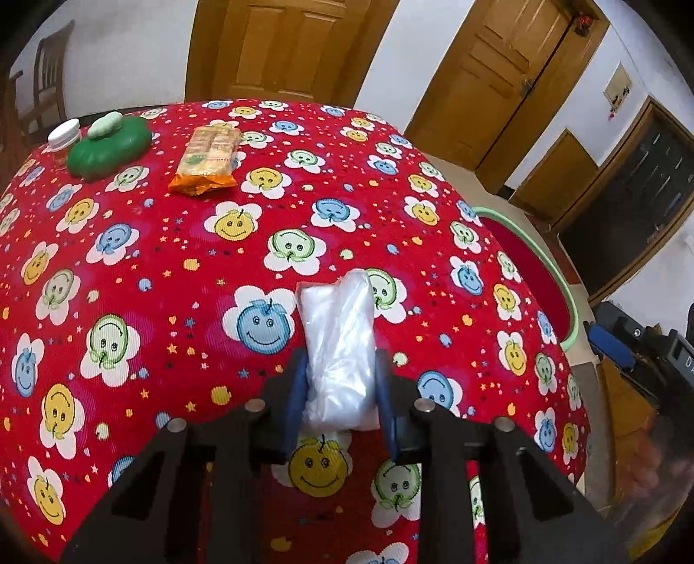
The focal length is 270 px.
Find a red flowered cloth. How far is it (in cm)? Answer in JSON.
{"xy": [148, 306], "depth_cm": 11.1}
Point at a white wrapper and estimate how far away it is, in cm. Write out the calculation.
Pixel: (336, 312)
Edges: (307, 352), (374, 348)
Size in pixels = √((374 - 307)² + (352 - 348)²) = 67 px
Physical size ≈ 2.8 cm
Depth = focal length × physical size / size in pixels = 270 × 2.8 / 67 = 11.3 cm
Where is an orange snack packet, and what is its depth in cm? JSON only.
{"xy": [206, 163], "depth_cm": 15.2}
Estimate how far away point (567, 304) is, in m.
0.309
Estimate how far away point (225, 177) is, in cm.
15.9
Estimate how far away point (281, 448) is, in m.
0.063
